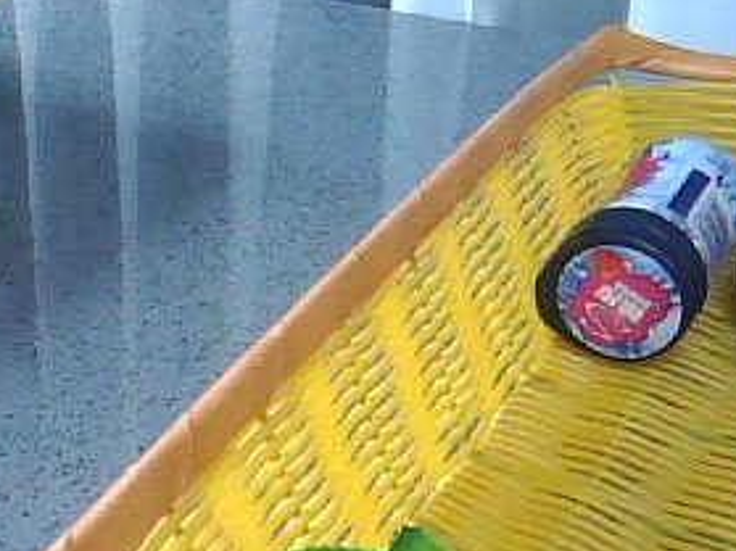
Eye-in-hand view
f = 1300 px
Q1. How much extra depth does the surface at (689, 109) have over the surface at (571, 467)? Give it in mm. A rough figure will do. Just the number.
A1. 117

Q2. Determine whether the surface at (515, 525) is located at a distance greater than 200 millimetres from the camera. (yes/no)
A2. Yes.

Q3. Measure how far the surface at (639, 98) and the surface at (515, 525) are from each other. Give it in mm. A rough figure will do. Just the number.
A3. 206

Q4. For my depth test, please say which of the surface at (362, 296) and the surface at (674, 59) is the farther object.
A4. surface at (674, 59)

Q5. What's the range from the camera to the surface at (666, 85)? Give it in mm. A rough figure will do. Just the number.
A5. 496

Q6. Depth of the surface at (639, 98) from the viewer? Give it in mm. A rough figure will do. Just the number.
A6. 498

